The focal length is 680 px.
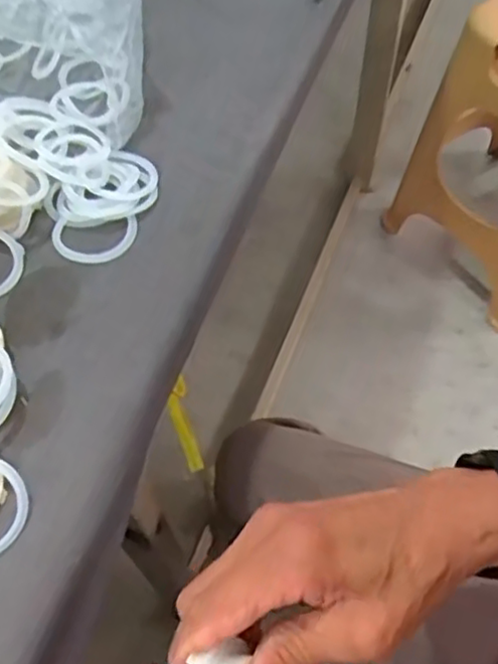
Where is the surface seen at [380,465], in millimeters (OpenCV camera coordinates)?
(110, 112, 573)

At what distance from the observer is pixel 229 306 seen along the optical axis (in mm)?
1262

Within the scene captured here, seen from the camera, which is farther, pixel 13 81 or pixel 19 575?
pixel 13 81

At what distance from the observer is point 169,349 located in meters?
0.434

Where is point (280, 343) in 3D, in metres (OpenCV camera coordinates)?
(0.058, 0.021, 1.260)

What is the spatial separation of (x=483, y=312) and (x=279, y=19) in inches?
34.02

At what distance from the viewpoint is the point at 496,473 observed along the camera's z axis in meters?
0.334

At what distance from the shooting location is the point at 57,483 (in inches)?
15.03

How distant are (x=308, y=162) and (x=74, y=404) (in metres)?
1.140

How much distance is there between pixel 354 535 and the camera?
287 millimetres

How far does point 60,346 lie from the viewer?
43.3 centimetres

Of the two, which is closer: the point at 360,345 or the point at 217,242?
the point at 217,242

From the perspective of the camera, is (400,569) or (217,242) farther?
(217,242)

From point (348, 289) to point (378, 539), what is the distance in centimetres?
107.3

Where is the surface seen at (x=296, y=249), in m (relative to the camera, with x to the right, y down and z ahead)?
(0.096, -0.169, 1.374)

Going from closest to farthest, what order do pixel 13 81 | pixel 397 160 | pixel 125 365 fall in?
pixel 125 365
pixel 13 81
pixel 397 160

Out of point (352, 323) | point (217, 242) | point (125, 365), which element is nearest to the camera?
point (125, 365)

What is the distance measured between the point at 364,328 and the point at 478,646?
850 mm

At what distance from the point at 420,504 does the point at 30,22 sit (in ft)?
1.762

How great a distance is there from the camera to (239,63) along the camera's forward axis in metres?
0.569

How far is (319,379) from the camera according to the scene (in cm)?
124.5

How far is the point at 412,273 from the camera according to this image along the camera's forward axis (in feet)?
4.504

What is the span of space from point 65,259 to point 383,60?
944mm
